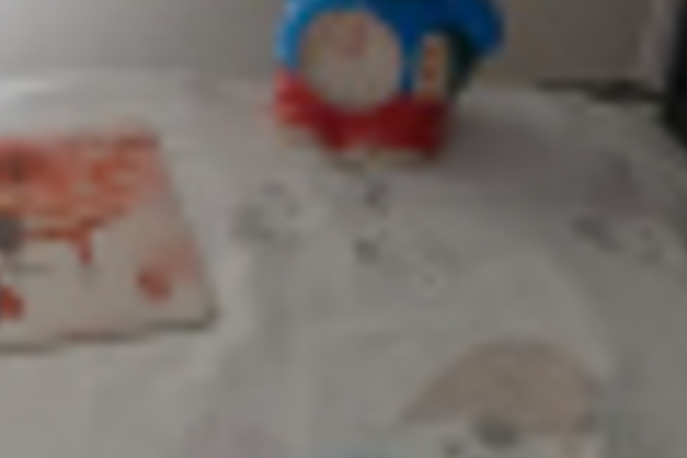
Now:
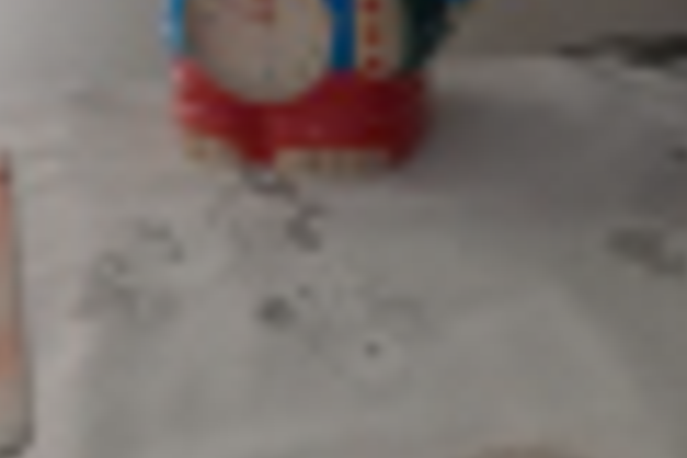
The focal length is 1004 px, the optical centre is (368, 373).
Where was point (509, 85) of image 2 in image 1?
[506, 109]
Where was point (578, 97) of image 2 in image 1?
[551, 120]
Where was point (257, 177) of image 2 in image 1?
[336, 158]
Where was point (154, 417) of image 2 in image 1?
[299, 306]
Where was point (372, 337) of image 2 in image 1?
[427, 270]
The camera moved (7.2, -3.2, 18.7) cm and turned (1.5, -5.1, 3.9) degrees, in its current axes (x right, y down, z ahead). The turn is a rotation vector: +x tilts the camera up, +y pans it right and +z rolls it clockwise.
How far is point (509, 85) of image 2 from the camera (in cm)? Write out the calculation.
Match in image 1: (506, 109)
Lens distortion: too large to triangulate
Depth ≈ 48.1 cm
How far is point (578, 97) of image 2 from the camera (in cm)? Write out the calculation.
Match in image 1: (551, 120)
Lens distortion: too large to triangulate
Depth ≈ 47.3 cm
